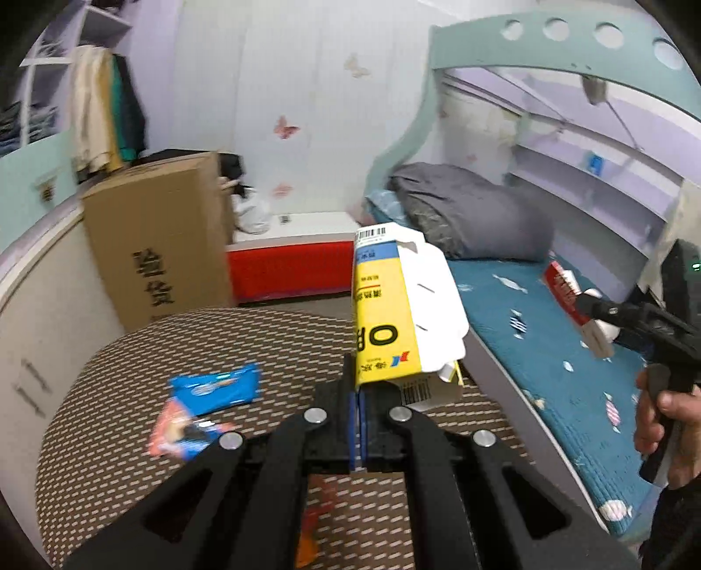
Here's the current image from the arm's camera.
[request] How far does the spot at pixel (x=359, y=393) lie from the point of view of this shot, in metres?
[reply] 0.09 m.
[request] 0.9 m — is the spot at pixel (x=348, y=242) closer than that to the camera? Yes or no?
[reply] No.
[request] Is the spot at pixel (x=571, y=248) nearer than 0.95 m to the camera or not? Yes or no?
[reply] No.
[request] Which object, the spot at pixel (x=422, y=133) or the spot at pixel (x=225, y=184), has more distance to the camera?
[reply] The spot at pixel (x=422, y=133).
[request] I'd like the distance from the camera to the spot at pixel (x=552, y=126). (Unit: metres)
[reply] 1.21 m.
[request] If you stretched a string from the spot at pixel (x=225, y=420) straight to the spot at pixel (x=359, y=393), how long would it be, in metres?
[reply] 0.20 m.
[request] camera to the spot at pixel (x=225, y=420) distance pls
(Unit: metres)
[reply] 0.22 m.
